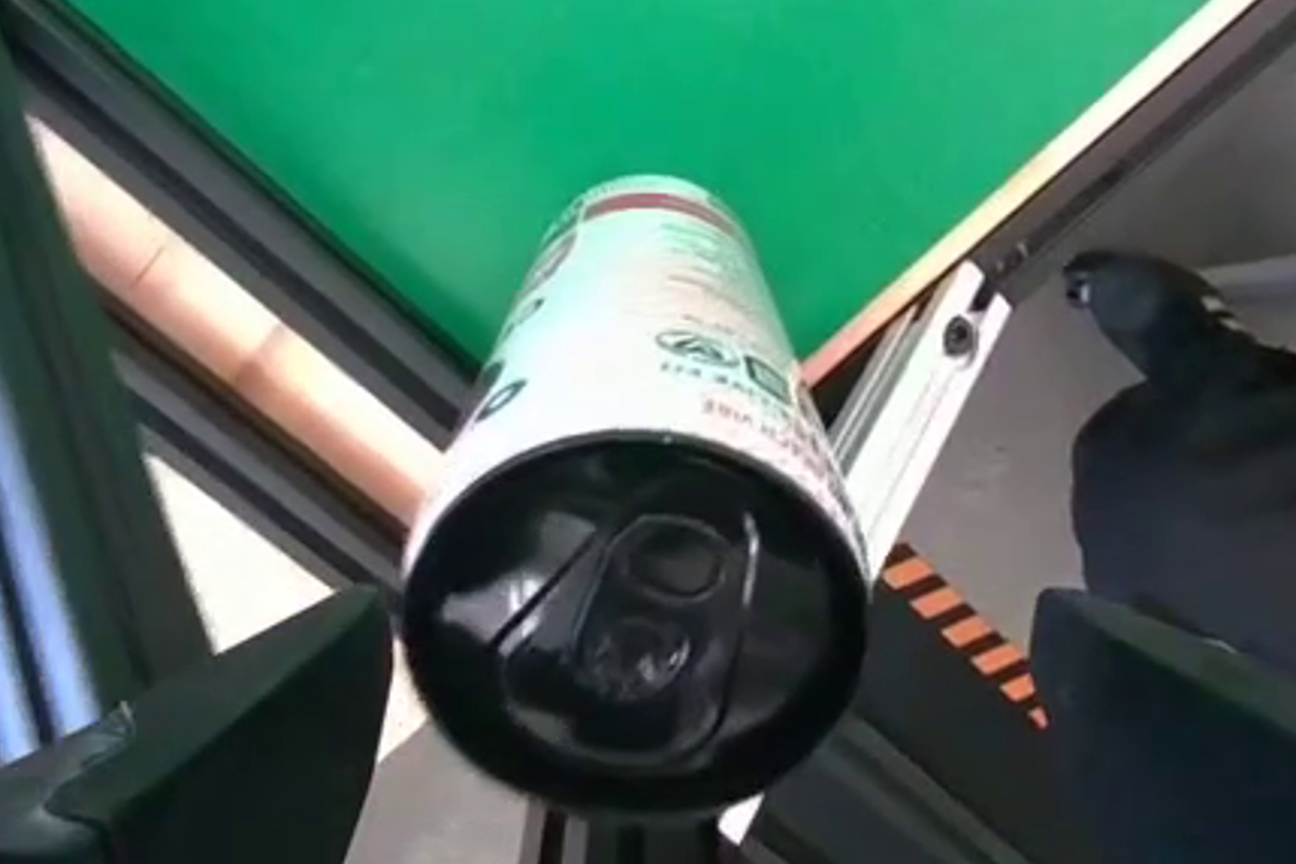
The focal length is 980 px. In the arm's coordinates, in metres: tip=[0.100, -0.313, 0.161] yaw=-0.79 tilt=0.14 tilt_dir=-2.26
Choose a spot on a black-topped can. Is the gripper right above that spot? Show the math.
Black-topped can: at (635, 524)
Going straight down, the gripper lands at: (709, 571)
Gap right in the image ≈ -0.009 m
Gap up in the image ≈ 0.006 m
Image right, in the arm's axes = (cos(yaw), sin(yaw)) = (cos(-0.79), sin(-0.79)) = (0.704, -0.710)
Image up, in the arm's axes = (-sin(yaw), cos(yaw)) = (0.710, 0.704)
Move = gap right × image right + gap up × image up = -0.009 × (0.704, -0.710) + 0.006 × (0.710, 0.704) = (-0.002, 0.011) m
New position = tip + move = (0.100, -0.313) + (-0.002, 0.011) = (0.098, -0.302) m
Length of the move = √((-0.002)² + 0.011²) = 0.011 m
Lined up (within 0.02 m)? 0.011 < 0.02, so yes
